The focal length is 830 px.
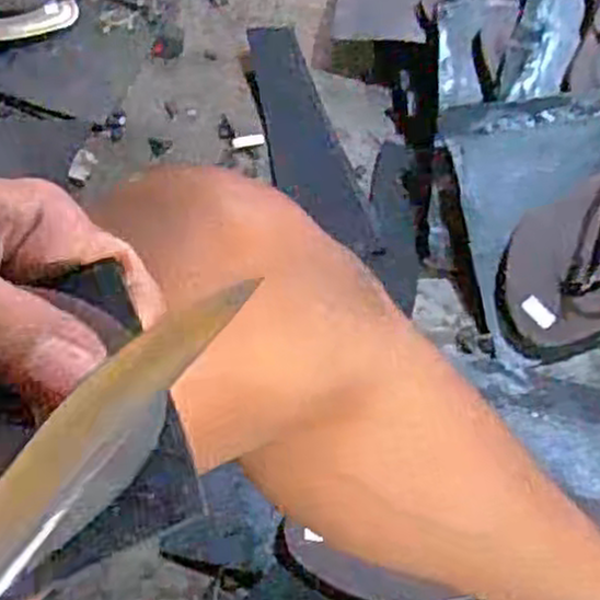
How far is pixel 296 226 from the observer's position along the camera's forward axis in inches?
11.38

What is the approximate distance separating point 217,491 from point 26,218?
0.34 meters

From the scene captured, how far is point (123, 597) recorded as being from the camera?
1.759ft

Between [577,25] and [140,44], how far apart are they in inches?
16.05

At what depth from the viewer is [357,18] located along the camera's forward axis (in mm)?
831

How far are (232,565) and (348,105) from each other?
17.23 inches

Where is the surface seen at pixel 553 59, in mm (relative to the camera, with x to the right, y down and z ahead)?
(217, -209, 721)

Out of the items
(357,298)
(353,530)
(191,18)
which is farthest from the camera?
(191,18)

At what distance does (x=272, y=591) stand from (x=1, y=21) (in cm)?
56.6

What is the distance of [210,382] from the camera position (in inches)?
11.68

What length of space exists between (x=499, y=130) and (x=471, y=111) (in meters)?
0.03

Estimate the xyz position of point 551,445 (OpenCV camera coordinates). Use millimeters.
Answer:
(171, 97, 616)

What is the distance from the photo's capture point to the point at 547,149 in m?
0.69

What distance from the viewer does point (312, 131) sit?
77.6cm

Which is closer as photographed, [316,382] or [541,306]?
[316,382]

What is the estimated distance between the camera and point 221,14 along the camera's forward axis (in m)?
0.82

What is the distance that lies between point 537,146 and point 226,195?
1.561 ft

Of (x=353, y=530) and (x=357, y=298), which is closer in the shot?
(x=357, y=298)

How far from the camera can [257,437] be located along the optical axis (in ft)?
1.05

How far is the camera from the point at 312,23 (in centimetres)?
83.5

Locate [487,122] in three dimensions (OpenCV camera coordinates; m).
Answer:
(0.156, -0.151, 0.703)

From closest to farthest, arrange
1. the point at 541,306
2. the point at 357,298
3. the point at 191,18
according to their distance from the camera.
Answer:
the point at 357,298 → the point at 541,306 → the point at 191,18

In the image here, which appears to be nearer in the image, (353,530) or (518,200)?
(353,530)
